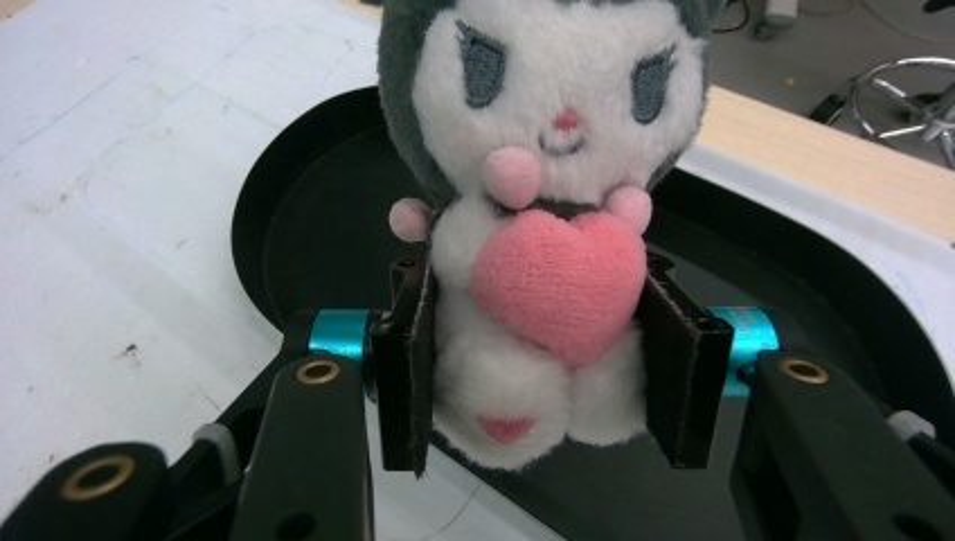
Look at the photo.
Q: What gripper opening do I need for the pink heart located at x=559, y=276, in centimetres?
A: 2.8 cm
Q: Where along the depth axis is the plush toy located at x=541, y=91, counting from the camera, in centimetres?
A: 7.5 cm
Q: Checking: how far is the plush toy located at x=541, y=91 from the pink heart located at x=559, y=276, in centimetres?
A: 2.9 cm
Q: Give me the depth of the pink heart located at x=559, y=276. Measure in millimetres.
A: 77 mm
